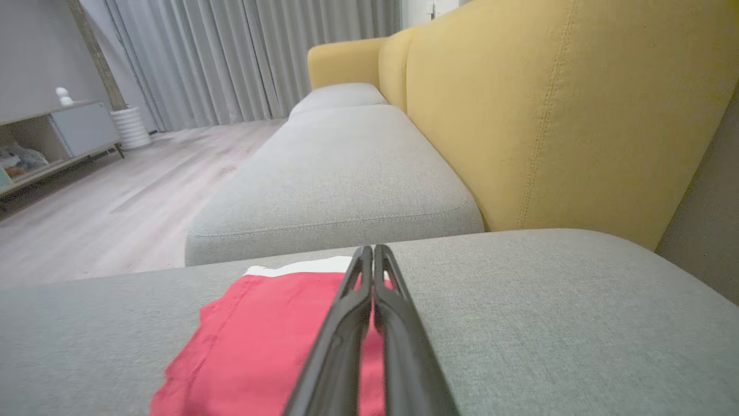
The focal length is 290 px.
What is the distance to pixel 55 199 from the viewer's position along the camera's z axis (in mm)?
1698

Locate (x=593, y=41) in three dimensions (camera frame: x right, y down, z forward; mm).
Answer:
(270, -229, 330)

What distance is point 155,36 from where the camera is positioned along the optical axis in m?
2.797

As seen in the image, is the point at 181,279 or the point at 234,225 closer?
the point at 181,279

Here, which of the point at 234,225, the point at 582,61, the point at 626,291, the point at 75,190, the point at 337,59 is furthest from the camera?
the point at 337,59

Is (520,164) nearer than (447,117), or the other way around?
(520,164)

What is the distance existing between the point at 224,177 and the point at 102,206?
0.650m

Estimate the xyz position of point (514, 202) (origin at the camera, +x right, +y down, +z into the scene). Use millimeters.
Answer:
(240, -48, 472)

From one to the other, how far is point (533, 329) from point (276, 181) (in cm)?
51.0

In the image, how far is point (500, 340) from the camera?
223 millimetres

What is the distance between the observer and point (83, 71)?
2.366 meters

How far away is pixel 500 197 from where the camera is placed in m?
0.494

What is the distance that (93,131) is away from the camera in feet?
6.904

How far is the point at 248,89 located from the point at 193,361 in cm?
360.8

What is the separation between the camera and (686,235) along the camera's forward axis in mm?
465

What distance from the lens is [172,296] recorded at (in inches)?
11.45

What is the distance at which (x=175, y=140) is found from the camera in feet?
9.228

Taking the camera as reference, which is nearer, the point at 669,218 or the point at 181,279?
the point at 181,279

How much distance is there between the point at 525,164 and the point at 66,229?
1941 millimetres

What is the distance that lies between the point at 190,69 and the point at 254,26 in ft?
2.732

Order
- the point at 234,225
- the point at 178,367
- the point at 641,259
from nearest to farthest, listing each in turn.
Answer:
the point at 178,367 < the point at 641,259 < the point at 234,225

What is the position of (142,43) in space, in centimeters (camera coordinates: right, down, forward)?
(-234.5, -194.2, 281.3)

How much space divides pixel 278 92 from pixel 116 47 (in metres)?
1.634
